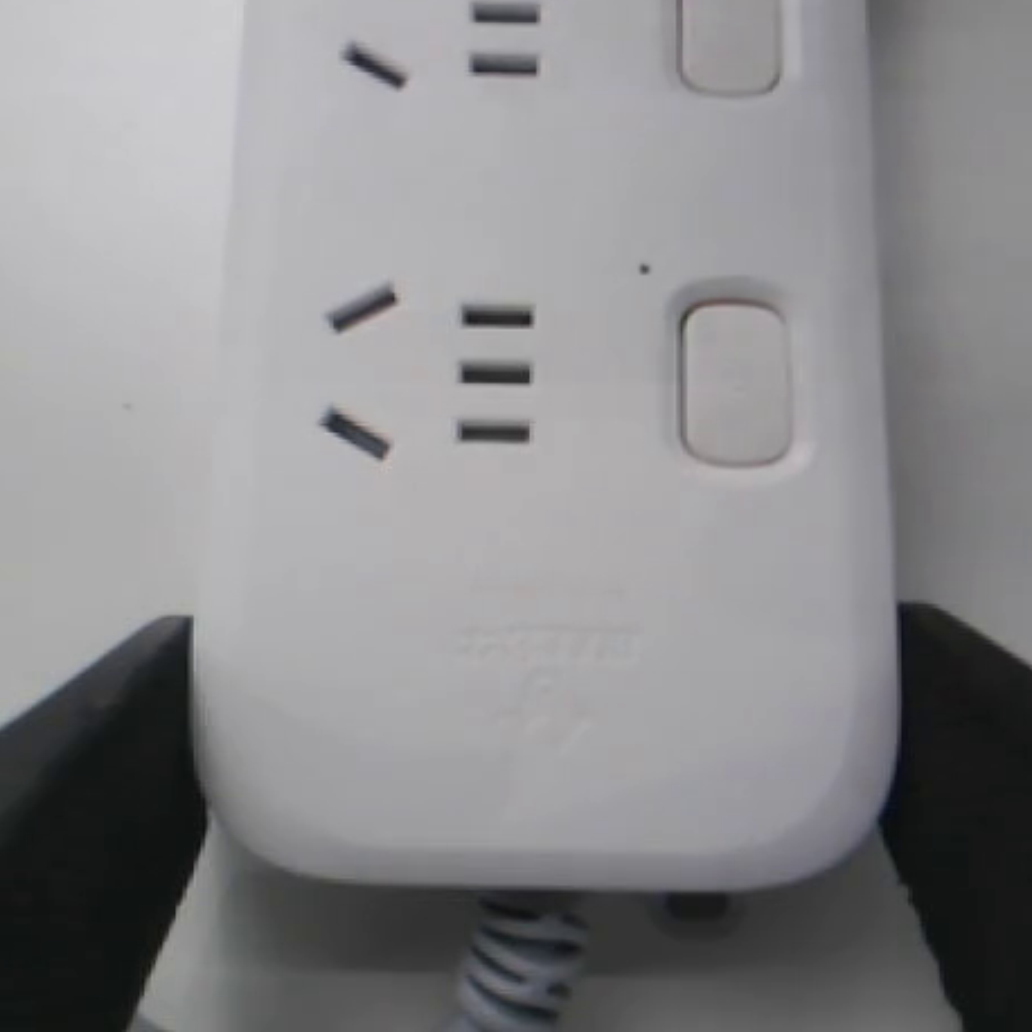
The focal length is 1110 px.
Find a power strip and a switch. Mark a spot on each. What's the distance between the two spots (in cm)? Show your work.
Power strip: pixel (537, 514), depth: about 10.7 cm
Switch: pixel (735, 381), depth: about 11.2 cm
Difference across the image: about 2.4 cm
Depth difference = 11.2 - 10.7 = 0.5 cm
Straight-line distance = sqrt(difference across the image^2 + depth difference^2) = sqrt(2.4^2 + 0.5^2) = 2.5 cm
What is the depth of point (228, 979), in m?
0.13
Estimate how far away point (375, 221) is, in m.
0.12
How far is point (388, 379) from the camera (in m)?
0.11
